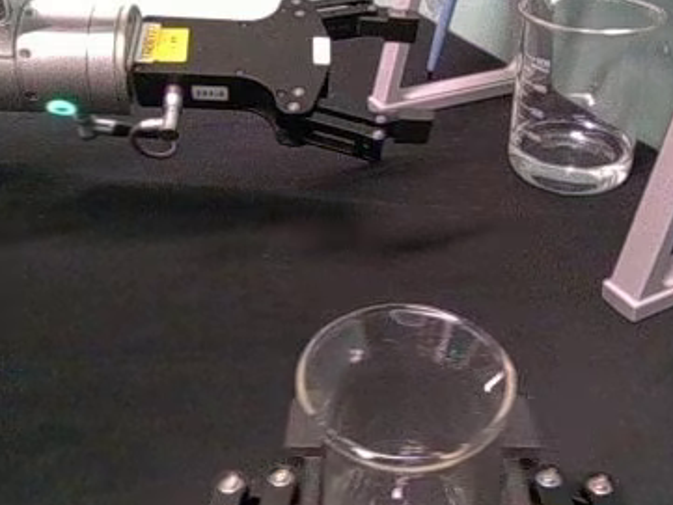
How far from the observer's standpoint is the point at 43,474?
319mm

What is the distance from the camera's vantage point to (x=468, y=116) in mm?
590

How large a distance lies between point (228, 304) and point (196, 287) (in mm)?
24

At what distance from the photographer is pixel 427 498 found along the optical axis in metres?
0.14

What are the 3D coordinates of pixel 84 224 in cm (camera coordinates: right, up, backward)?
(-15.9, 1.8, -47.4)

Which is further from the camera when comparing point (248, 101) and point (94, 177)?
point (94, 177)

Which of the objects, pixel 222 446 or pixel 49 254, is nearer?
pixel 222 446

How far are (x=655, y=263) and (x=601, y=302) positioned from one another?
0.130 feet

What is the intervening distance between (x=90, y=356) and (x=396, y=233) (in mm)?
188

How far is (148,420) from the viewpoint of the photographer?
1.118ft

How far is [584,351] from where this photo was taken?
36.4cm

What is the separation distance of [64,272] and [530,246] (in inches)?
10.74

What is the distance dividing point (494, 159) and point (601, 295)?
0.529 ft

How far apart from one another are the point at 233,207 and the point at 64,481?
21.4 centimetres

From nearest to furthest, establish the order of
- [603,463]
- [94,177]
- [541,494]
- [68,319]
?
[541,494] < [603,463] < [68,319] < [94,177]

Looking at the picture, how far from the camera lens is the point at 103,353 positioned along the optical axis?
37.7 cm

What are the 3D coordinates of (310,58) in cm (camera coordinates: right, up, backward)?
(-1.3, 9.7, -36.1)

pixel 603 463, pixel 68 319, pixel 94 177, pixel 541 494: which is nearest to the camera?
pixel 541 494

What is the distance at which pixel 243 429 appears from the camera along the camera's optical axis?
334 millimetres

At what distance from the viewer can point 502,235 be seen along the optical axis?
1.473 ft

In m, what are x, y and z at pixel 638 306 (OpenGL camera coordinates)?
(0.156, -0.028, -0.374)

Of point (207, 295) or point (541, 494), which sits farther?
point (207, 295)

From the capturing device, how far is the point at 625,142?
0.48 meters
